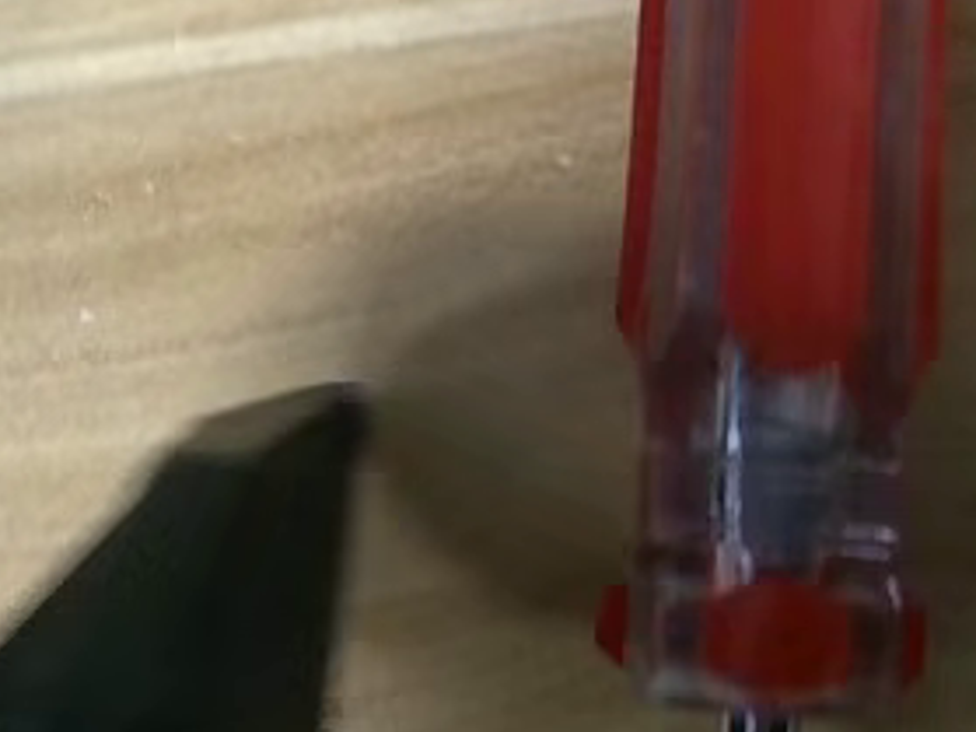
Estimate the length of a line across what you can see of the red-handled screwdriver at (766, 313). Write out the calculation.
Actual size ≈ 2.3 cm
Edge pixels: (617, 307), (939, 321)
Apparent size = √((939 − 617)² + (321 − 307)²) = 322 px
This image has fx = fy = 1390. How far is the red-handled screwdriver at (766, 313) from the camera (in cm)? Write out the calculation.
Distance from the camera = focal length × actual size / apparent size = 1390 × 2.3 / 322 = 9.9 cm
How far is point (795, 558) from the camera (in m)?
0.09
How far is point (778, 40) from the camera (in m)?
0.10
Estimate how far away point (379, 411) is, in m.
0.12
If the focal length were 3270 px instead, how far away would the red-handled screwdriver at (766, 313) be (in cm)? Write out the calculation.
Distance from the camera = focal length × actual size / apparent size = 3270 × 2.3 / 322 = 23.4 cm
